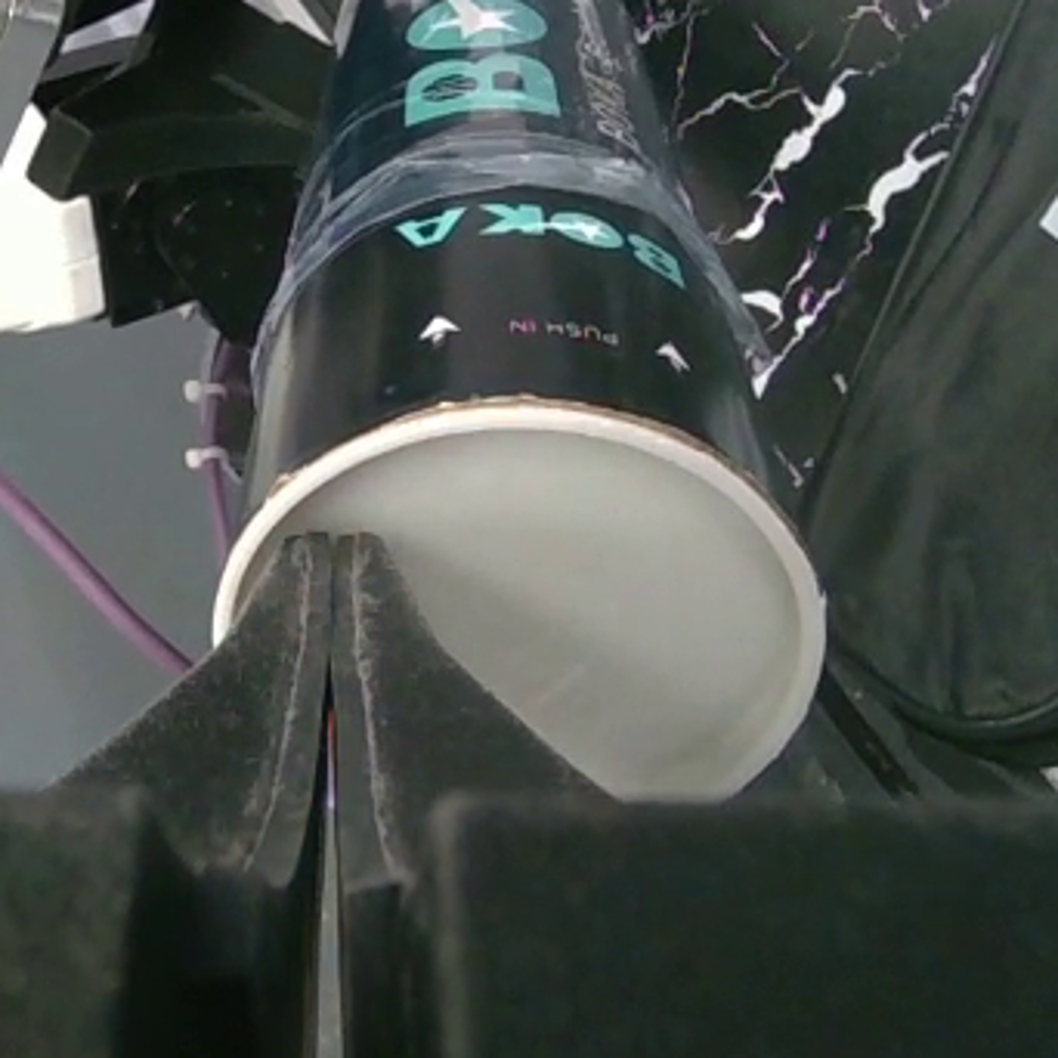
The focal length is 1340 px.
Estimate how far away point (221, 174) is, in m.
0.400
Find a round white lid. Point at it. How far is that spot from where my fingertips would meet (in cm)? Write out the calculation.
Where the fingertips would meet: pixel (334, 571), depth ≈ 14.9 cm
Round white lid: pixel (604, 564), depth ≈ 13.9 cm
Forward = object depth - fingertip depth = 13.9 - 14.9 = -1.0 cm
Right of the fingertips ≈ 2.8 cm
Down from the fingertips ≈ -0.2 cm
Total distance = √(forward² + right² + down²) = √((-1.0)² + 2.8² + (-0.2)²) = 3.0 cm
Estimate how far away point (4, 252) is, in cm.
38.9
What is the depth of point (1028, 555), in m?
0.320
